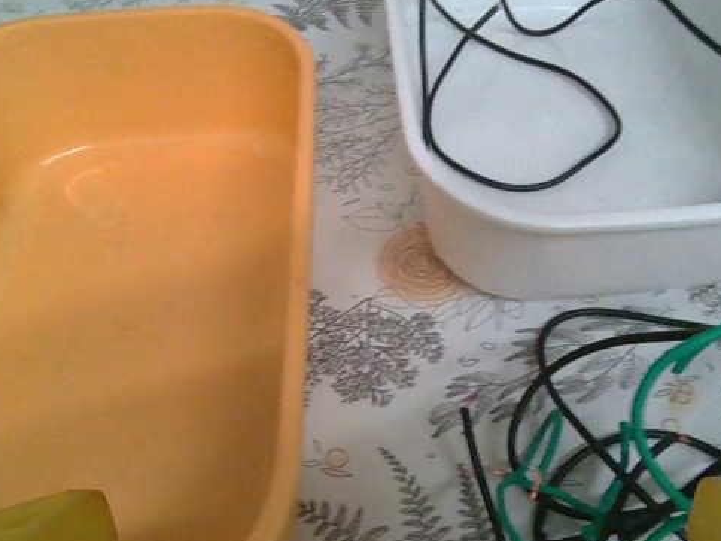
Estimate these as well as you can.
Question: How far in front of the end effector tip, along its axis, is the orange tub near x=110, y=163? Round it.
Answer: I'd say 8 in.

